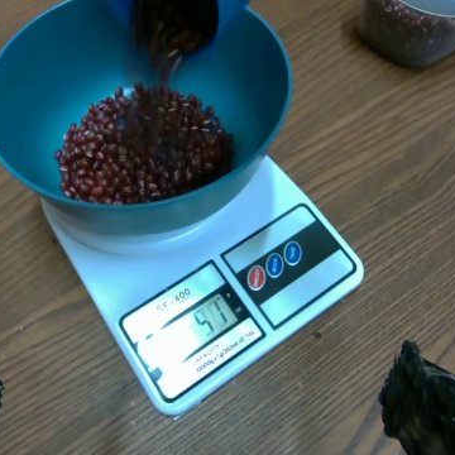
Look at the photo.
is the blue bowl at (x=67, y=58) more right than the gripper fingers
no
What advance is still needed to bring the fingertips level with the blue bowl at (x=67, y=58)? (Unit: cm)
22.1 cm in the pointing direction.
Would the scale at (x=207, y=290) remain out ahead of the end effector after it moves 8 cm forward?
yes
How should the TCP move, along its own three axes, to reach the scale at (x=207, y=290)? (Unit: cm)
The TCP reaches the scale at (x=207, y=290) after a tool-frame translation of 0.5 cm to the right, 7.1 cm down and 13.6 cm forward.
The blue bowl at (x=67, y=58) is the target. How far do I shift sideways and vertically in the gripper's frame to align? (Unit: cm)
Move the gripper 8.7 cm to the left and 5.4 cm up.
